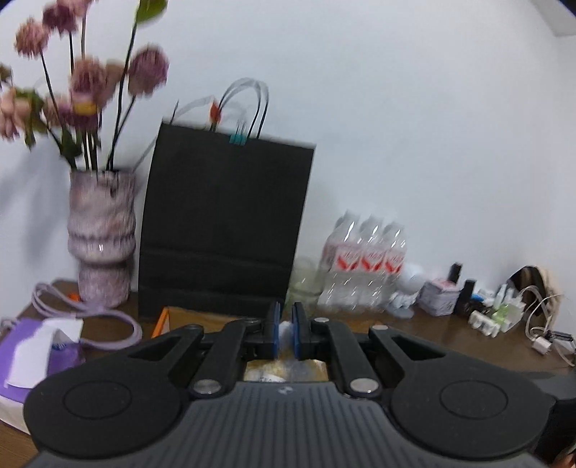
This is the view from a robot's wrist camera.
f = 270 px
How do the point at (360, 365) and the point at (107, 226) compare, which is closer to the camera?
the point at (360, 365)
How much is the distance from the point at (105, 311) to the point at (107, 226)? [m]
approx. 0.142m
What's the depth of the point at (448, 331) in this frame? [m]
approx. 0.550m
Along the viewing direction, how far away is the point at (84, 218)? [m]
approx. 0.328m
Along the viewing direction, how far away is the point at (105, 311)? [m]
approx. 0.363m
Q: distance between the point at (84, 218) and the point at (338, 432)? [m]
approx. 0.435m
